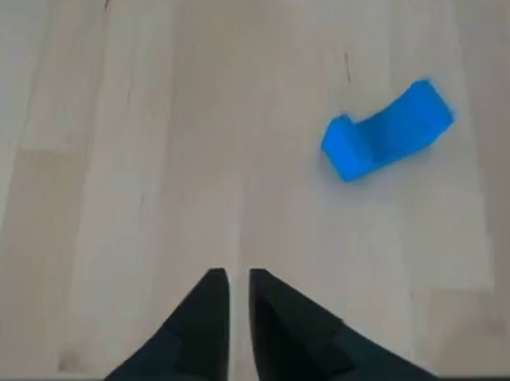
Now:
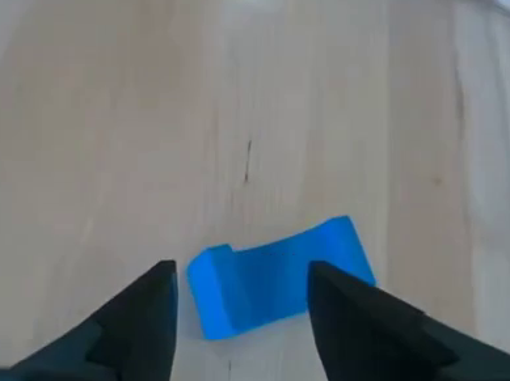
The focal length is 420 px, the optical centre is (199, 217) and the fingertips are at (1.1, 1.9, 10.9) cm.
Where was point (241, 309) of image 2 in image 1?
[367, 156]
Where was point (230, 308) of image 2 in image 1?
[358, 156]
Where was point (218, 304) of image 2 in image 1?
[349, 156]
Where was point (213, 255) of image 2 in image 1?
[338, 126]
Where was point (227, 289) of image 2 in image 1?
[354, 144]
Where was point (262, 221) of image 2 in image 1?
[366, 98]
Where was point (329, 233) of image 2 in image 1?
[416, 95]
